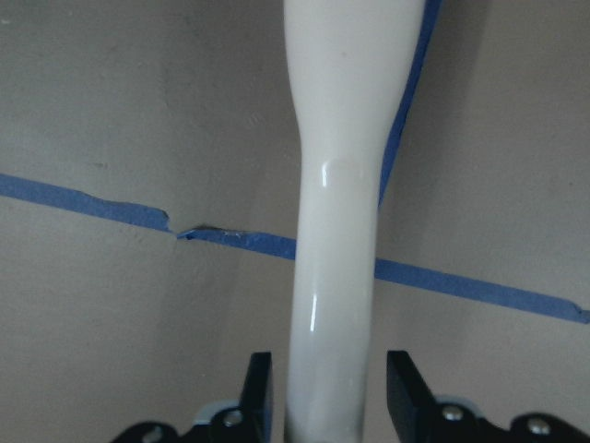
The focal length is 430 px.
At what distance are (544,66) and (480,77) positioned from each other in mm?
24

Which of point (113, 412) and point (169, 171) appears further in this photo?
point (113, 412)

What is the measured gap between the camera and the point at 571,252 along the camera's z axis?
18.6cm

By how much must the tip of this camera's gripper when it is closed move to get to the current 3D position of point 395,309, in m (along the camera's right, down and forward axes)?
(0.033, -0.018, 0.037)

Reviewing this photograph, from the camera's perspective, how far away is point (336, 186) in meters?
0.12

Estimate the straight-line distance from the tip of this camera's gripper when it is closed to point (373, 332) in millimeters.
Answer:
49

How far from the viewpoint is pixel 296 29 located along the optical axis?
0.11m

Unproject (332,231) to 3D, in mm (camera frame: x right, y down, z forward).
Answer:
(10, 2, 116)

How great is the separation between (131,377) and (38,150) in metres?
0.12

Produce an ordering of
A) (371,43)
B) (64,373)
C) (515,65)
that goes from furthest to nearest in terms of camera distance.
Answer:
(64,373), (515,65), (371,43)

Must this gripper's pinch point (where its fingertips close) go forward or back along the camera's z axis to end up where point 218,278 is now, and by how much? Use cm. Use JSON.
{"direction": "forward", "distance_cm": 3.5}

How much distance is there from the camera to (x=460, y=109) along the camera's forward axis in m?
0.17

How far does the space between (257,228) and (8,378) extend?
0.15m

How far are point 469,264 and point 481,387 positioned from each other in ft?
0.22

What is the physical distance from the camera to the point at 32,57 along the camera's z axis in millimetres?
167

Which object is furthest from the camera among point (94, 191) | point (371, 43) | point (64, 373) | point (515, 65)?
point (64, 373)

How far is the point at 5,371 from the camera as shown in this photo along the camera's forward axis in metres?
0.22

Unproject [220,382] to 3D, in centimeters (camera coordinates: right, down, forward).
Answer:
(-3.8, 8.0, 21.4)

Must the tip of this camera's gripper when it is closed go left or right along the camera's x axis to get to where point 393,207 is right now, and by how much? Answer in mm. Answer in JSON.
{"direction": "right", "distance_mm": 29}

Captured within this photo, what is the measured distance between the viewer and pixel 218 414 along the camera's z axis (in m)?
0.11

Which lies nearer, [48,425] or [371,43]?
[371,43]

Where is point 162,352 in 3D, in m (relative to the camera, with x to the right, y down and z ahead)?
(-0.065, 0.063, 0.209)

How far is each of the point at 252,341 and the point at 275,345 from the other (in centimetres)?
1.1

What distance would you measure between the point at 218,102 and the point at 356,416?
12.3 centimetres

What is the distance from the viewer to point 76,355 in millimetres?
211

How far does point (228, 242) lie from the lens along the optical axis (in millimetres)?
190

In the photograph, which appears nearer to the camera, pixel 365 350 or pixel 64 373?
pixel 365 350
